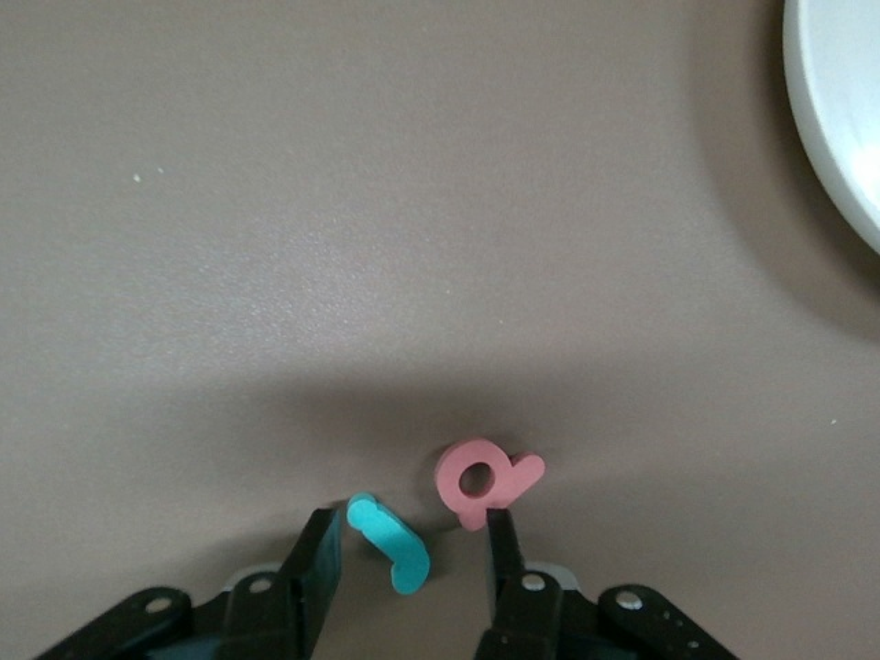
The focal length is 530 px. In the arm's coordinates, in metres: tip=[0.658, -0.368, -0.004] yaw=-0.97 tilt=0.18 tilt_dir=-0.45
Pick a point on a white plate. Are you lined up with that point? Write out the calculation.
White plate: pixel (832, 35)
Spot straight below the gripper: (410, 536)
Error right in the image ≈ 0.144 m
Error up in the image ≈ 0.162 m
Image right, in the arm's axes = (cos(yaw), sin(yaw)) = (cos(-0.97), sin(-0.97)) = (0.565, -0.825)
Image up, in the arm's axes = (-sin(yaw), cos(yaw)) = (0.825, 0.565)
Move = error right × image right + error up × image up = 0.144 × (0.565, -0.825) + 0.162 × (0.825, 0.565) = (0.215, -0.027) m
Target = tip + move = (0.658, -0.368) + (0.215, -0.027) = (0.873, -0.395) m
Distance to move = √(0.215² + (-0.027)²) = 0.217 m
Lined up (within 0.02 m)? 0.217 ≥ 0.02, so no
